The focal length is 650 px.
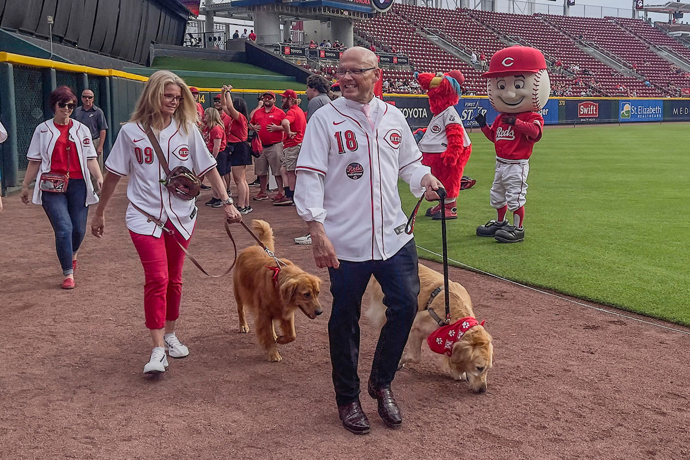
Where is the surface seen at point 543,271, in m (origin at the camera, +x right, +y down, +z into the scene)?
(2.10, 0.44, 6.83)

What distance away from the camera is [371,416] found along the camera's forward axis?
3.70m

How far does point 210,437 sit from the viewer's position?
3426 millimetres

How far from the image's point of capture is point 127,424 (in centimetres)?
359

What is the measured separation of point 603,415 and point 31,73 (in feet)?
42.0

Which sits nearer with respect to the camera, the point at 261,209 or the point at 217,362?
the point at 217,362

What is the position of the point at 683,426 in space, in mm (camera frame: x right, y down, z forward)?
(1847, 1075, 3521)

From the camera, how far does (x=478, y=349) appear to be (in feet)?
12.8

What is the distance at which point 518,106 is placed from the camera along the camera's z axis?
26.6 feet

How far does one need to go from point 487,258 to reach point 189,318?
3.56 metres

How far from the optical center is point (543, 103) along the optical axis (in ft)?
26.9

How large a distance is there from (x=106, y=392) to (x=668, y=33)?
2929 inches

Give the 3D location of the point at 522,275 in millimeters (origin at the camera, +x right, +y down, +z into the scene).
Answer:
(1840, 474, 6695)

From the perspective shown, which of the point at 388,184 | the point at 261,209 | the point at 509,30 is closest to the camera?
the point at 388,184

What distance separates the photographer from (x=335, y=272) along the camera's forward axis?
342cm

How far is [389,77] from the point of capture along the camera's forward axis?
34781 mm

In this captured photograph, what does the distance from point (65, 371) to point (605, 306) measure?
14.4 feet

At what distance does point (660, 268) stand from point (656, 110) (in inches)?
1565

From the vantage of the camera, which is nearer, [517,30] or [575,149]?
[575,149]

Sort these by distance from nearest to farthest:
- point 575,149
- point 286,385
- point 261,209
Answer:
point 286,385 → point 261,209 → point 575,149

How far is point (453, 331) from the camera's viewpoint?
3998mm

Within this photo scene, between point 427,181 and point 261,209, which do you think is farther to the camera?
point 261,209

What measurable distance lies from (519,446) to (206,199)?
987cm
